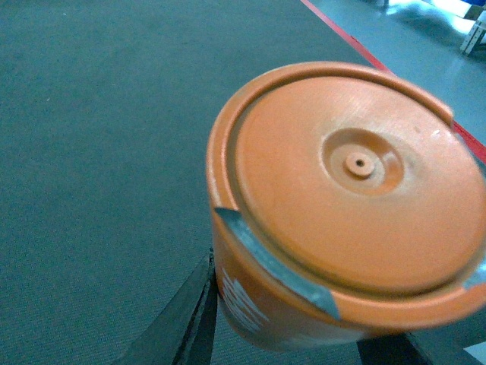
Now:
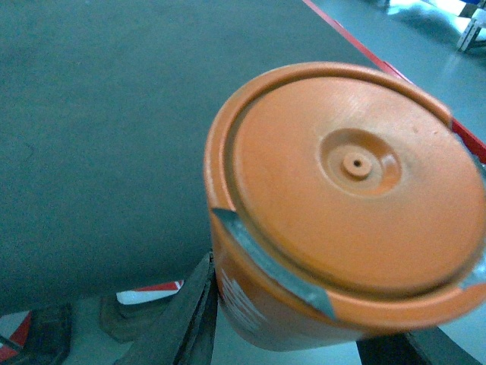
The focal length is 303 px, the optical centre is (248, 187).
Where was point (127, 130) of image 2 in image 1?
[106, 203]
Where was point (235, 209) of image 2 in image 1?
moved
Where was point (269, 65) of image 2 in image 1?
hidden
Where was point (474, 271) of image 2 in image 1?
on the gripper
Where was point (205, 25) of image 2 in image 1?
[202, 43]
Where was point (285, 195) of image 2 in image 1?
moved
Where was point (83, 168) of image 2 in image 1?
[42, 272]
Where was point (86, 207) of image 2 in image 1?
[42, 348]
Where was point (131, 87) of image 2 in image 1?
[113, 134]
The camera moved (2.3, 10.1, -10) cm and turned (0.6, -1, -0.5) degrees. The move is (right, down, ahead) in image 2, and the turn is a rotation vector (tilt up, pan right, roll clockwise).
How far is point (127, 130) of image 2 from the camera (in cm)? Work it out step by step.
Same point in image 1: (106, 203)
Lens distortion: small
Without the rotation = (106, 203) rotated by (-0.6, 1, 0.5) degrees = (112, 205)
Parallax in y = 205 - 130 = 75 px
Pixels from centre = 205 - 187 = 18 px
Depth = (focal length * move down - pixels from centre * move ahead) / parallax = (303 * 10.1 - 18 * (-10)) / 75 = (3060.3 - (-180)) / 75 = 3240.3 / 75 = 43.2 cm
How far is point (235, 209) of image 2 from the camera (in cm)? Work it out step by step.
Same point in image 1: it moved, so can't triangulate
Depth by eye ≈ 5.9 cm
